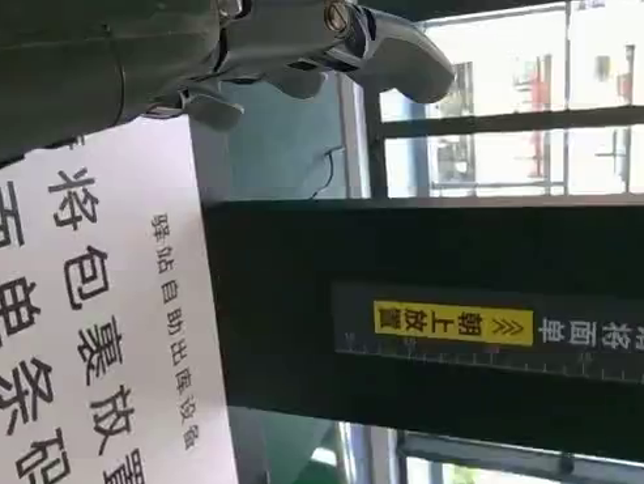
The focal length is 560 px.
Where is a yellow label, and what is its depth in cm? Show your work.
Location: (497, 326)
Endpoints: (374, 316), (532, 328)
Size in the image = sqrt((532 - 374)^2 + (328 - 316)^2) = 158 px
True size ≈ 7.9 cm
Distance from the camera = focal length * true size / size in the image = 560 * 7.9 / 158 = 28.0 cm
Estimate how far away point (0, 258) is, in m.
0.208
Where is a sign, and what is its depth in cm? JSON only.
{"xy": [631, 340], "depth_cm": 25.0}
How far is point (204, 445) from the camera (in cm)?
33.7
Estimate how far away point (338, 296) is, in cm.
30.8
